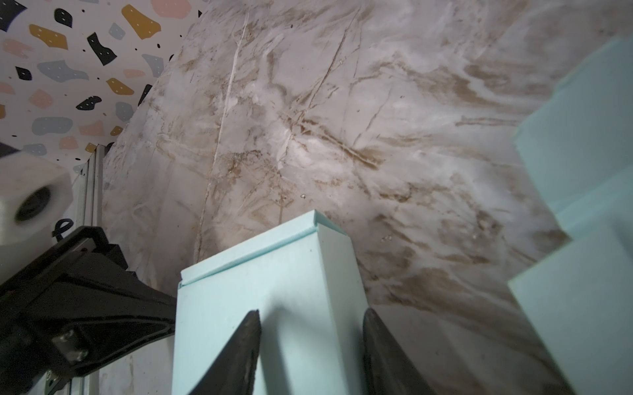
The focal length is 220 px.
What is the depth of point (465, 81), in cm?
12.5
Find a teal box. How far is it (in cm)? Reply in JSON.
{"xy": [288, 273], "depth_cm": 9.8}
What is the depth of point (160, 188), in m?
0.28
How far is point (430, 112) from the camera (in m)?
0.13
